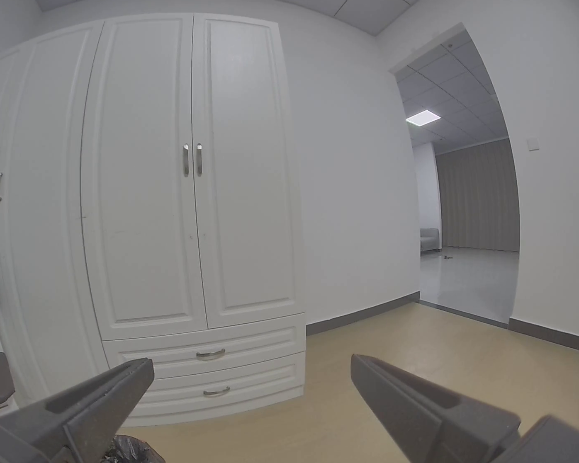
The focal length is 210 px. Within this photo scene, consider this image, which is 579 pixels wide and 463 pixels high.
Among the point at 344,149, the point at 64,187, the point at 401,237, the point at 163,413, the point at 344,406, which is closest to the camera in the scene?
the point at 64,187

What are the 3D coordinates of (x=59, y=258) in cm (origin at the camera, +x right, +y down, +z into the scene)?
(-75.4, 7.2, 45.7)

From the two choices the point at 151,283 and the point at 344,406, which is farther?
the point at 344,406

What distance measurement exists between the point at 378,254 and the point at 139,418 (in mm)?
1936

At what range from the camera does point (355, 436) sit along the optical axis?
0.611 m

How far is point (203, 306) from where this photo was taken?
68.1 cm

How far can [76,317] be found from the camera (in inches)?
18.51

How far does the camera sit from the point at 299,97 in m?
1.497

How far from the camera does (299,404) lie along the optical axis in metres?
0.811

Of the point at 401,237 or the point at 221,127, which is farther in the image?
the point at 401,237

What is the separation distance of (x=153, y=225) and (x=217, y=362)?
55.9 centimetres

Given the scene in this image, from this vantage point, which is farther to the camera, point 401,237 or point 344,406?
point 401,237

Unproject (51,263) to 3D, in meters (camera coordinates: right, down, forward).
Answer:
(-0.788, 0.086, 0.440)

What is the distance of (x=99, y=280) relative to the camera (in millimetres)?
522

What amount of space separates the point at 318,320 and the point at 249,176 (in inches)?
48.36

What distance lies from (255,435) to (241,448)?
84mm

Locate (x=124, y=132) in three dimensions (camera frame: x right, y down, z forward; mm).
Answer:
(-541, -356, 566)

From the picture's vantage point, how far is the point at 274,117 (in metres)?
0.806

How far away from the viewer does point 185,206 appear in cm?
66.2

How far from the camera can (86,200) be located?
508mm

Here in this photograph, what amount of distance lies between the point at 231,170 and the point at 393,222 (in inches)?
64.53

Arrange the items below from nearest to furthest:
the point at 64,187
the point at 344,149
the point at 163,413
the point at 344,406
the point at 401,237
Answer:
the point at 64,187
the point at 163,413
the point at 344,406
the point at 344,149
the point at 401,237

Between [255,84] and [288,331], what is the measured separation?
3.301 feet
